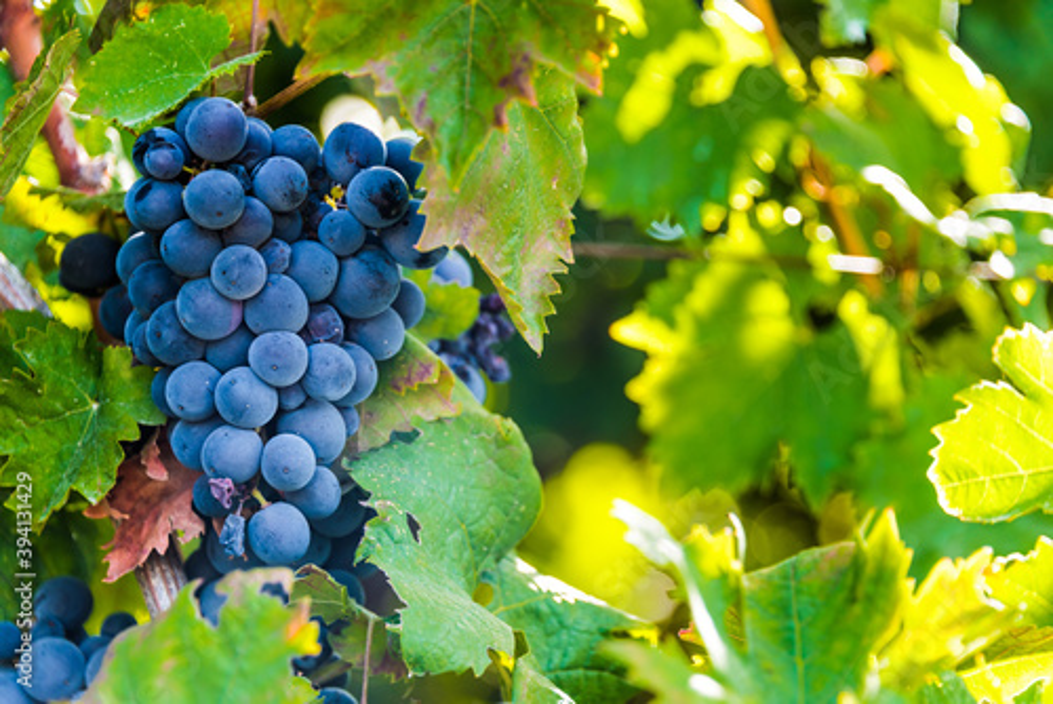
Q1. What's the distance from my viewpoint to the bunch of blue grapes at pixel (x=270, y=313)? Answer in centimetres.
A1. Approximately 38.3 cm.

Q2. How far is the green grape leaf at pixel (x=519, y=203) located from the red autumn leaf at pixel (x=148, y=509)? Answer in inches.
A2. About 4.9 in.

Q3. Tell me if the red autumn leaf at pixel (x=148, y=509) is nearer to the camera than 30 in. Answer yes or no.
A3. yes

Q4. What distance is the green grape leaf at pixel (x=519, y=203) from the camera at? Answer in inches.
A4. I'd say 15.4 in.

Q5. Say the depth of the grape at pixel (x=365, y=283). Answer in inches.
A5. 15.2 in or so.

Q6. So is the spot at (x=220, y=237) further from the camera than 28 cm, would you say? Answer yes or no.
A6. yes

